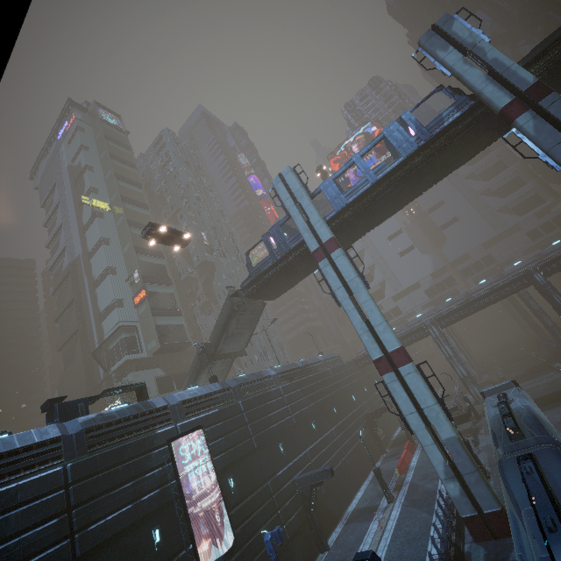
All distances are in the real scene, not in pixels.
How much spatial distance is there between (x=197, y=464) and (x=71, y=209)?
57.5m

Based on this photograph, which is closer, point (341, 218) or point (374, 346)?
point (374, 346)

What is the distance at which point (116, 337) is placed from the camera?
4169 cm

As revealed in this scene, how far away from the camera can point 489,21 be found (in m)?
54.7

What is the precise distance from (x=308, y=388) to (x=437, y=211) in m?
68.7

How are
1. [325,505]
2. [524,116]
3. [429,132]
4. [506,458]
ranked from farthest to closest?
[325,505] > [429,132] > [524,116] > [506,458]

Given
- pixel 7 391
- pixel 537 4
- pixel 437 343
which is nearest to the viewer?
pixel 437 343

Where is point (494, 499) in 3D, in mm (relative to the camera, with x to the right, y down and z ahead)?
(11085, 11312, 14508)

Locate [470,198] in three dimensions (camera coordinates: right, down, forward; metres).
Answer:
(49.90, -21.55, 73.75)

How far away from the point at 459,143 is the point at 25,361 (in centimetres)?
10492

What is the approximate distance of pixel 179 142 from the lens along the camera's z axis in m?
77.7

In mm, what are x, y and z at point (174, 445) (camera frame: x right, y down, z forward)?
(-6466, 10115, 17172)

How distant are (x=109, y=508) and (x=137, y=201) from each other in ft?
172

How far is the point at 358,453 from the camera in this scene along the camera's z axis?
32188mm

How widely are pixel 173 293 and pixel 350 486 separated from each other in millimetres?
37239

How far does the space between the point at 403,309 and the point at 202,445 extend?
72904 millimetres

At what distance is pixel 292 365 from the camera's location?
1302 inches

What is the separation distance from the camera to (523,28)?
4688 centimetres

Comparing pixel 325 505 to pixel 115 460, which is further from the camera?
pixel 325 505

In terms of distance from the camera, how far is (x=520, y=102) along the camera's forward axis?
15.7 meters

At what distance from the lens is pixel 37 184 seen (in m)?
68.1

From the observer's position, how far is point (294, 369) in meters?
32.8
